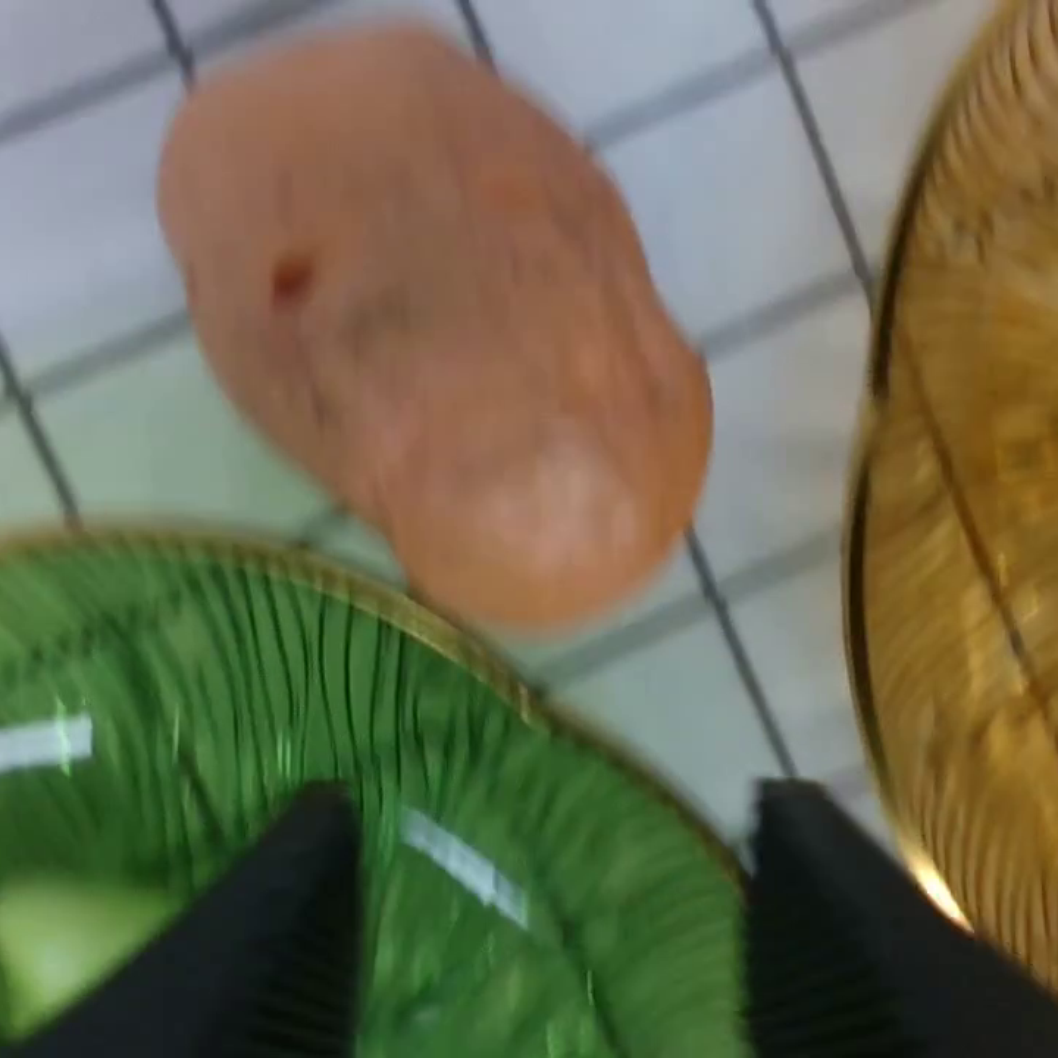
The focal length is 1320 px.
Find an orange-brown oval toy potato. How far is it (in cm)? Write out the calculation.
Pixel: (445, 347)
Opposite edges: (211, 75), (673, 544)
Apparent size = √((673 − 211)² + (544 − 75)²) = 658 px
True size ≈ 8.7 cm
Depth = focal length × true size / apparent size = 1320 × 8.7 / 658 = 17.5 cm
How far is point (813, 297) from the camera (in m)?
0.23
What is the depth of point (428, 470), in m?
0.17
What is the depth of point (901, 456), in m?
0.23
